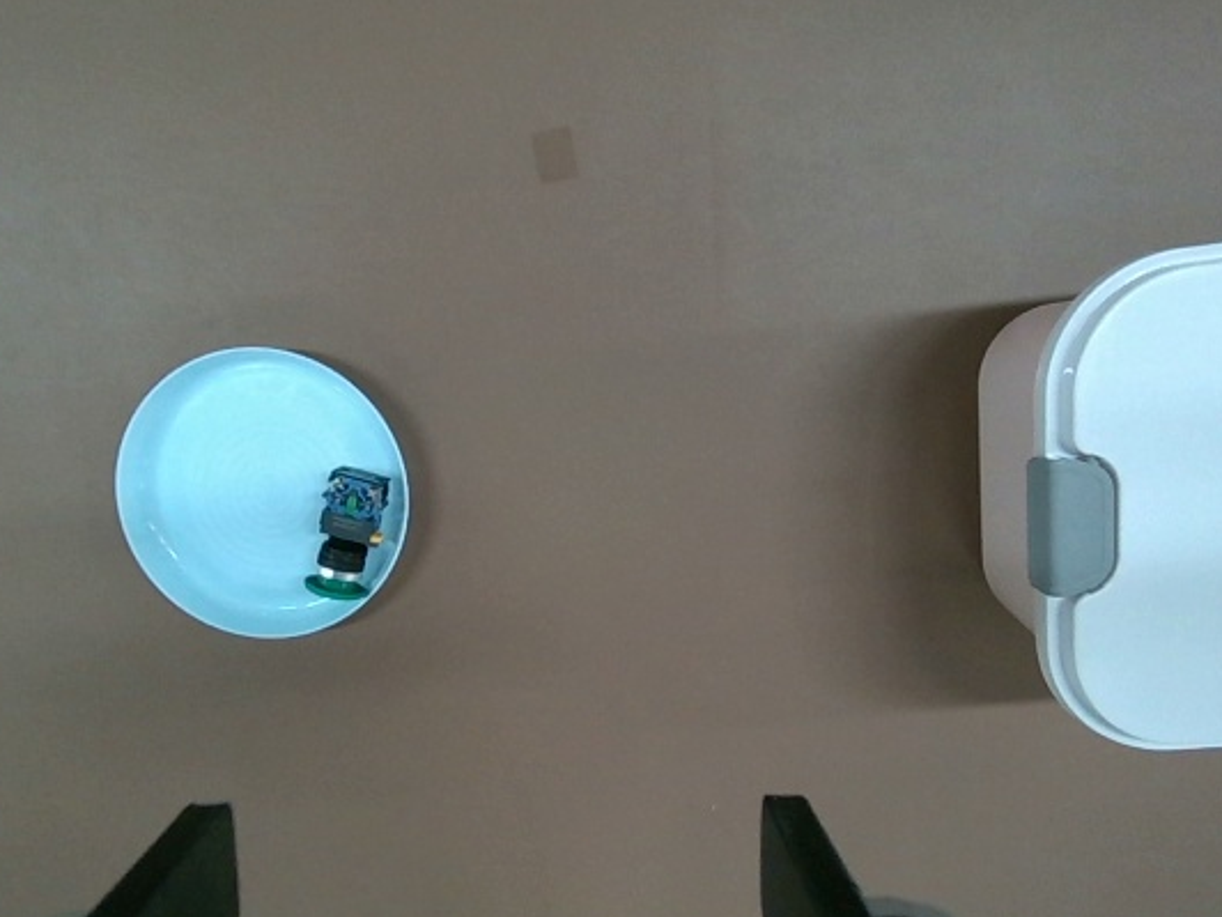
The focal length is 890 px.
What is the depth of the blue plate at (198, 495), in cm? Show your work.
True size ≈ 18.7 cm
Edge pixels: (115, 492), (410, 492)
Apparent size = 410 − 115 = 295 px
Distance = focal length × true size ÷ apparent size = 890 × 18.7 ÷ 295 = 56.4 cm
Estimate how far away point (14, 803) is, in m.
0.62
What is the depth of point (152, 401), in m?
0.55
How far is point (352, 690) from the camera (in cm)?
59.3
